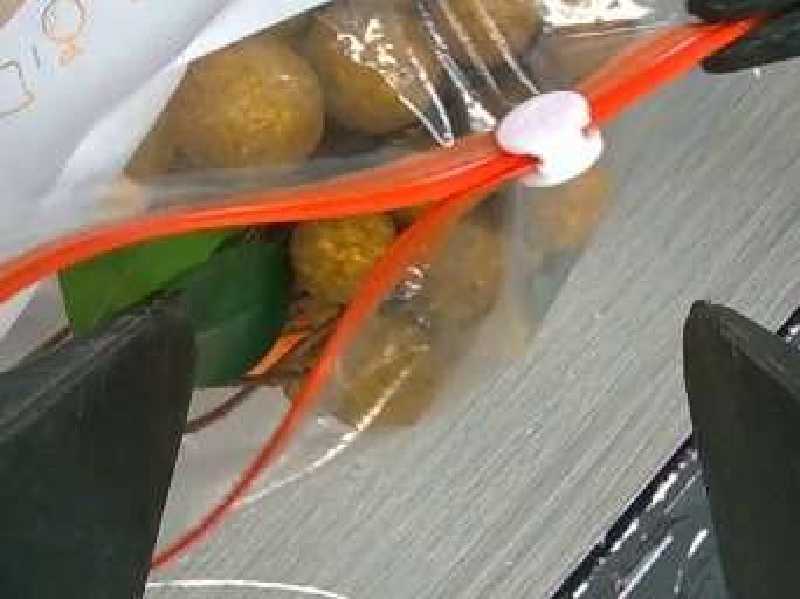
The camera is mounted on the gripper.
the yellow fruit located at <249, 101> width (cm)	2.6
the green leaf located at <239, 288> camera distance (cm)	15.6
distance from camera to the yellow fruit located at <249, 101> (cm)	15.5
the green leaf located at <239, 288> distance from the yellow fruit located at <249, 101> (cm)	3.2
